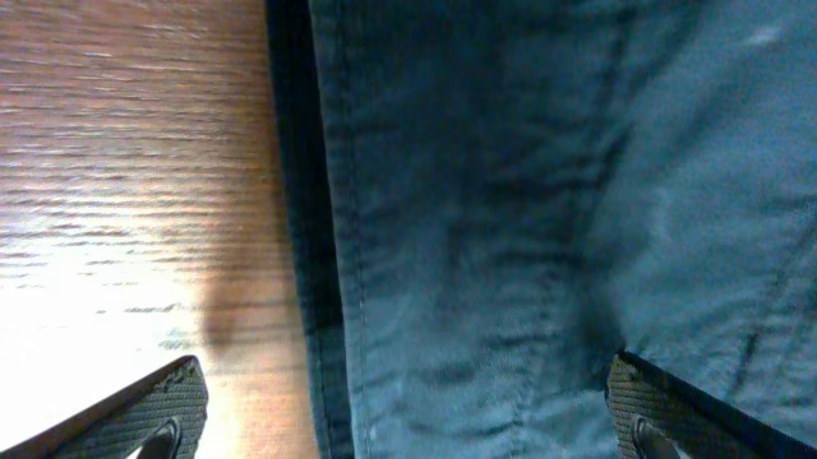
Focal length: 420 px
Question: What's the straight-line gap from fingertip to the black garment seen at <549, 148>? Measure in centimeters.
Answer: 6.2cm

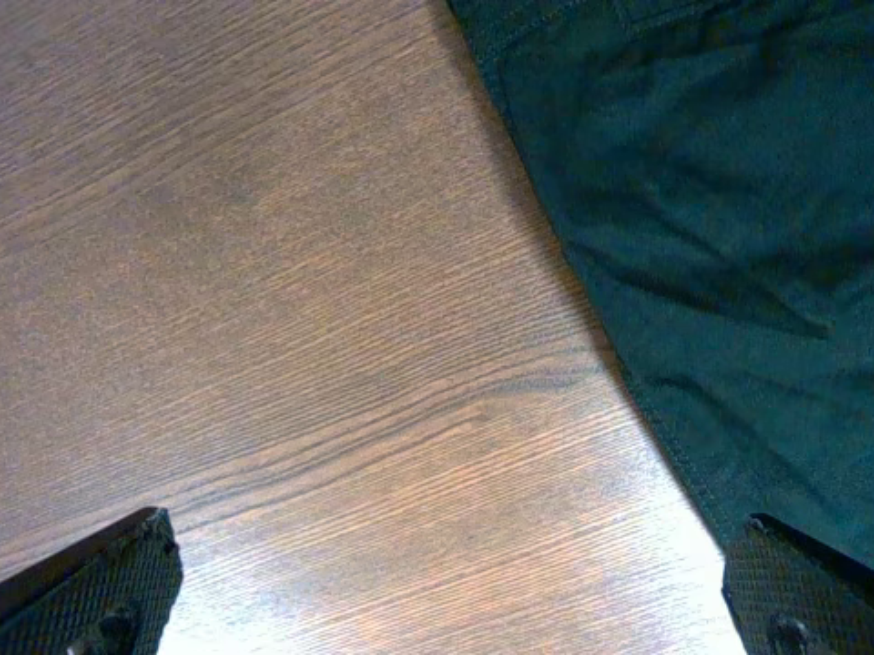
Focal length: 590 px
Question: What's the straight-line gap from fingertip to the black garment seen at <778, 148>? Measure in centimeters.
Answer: 23.2cm

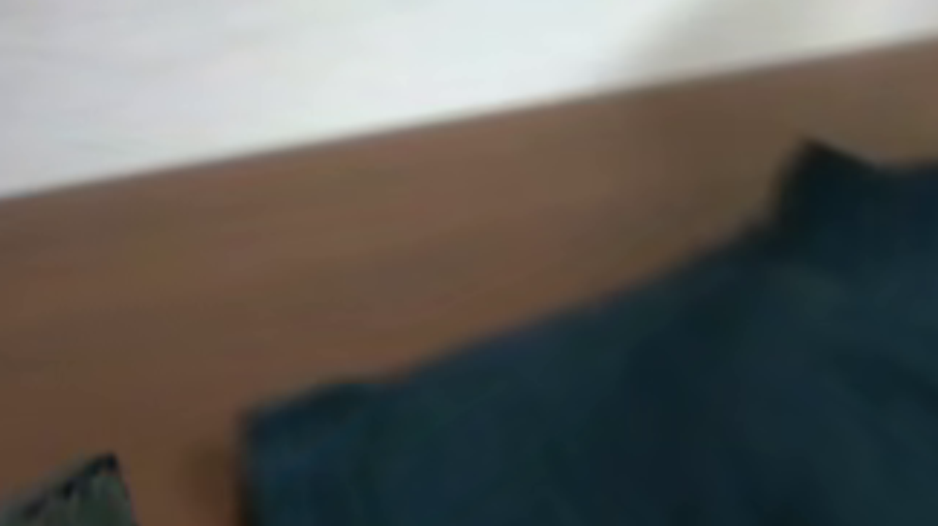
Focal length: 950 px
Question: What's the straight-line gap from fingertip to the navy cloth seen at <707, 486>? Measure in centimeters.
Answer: 28.2cm

